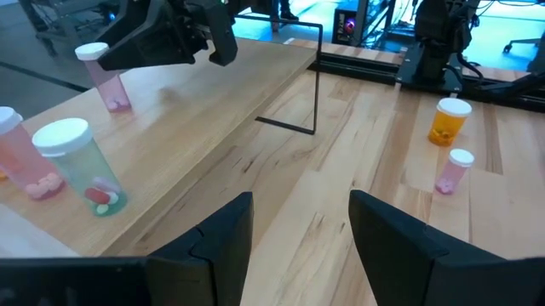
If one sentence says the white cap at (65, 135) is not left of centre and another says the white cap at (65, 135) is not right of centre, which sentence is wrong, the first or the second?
The first
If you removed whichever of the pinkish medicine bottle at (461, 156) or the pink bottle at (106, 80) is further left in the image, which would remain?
The pinkish medicine bottle
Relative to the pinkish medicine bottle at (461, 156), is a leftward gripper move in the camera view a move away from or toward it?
Away from
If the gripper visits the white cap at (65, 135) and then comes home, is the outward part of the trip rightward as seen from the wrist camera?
No
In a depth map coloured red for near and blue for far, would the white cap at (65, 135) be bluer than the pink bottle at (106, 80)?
No
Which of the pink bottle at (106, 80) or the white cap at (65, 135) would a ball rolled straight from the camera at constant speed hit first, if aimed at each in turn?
The white cap
